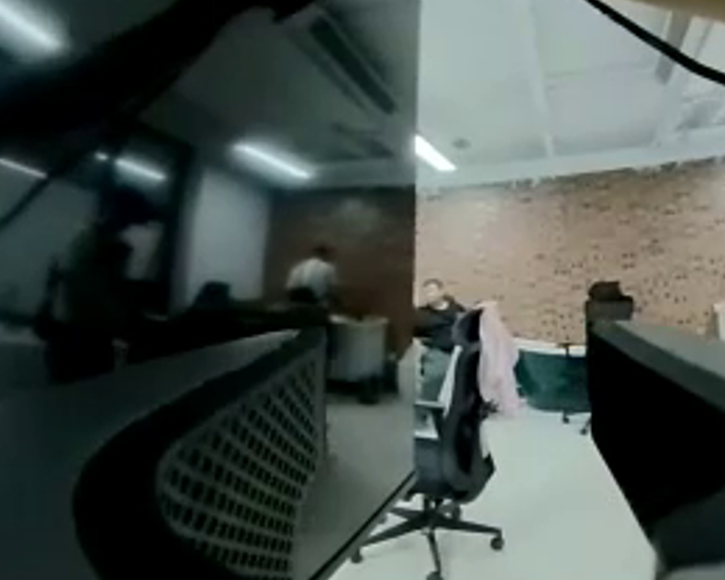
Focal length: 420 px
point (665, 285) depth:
3.74 meters.
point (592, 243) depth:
4.10 meters.
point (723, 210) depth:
3.41 meters.
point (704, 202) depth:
3.51 meters.
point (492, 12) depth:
2.04 meters.
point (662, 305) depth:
3.76 meters.
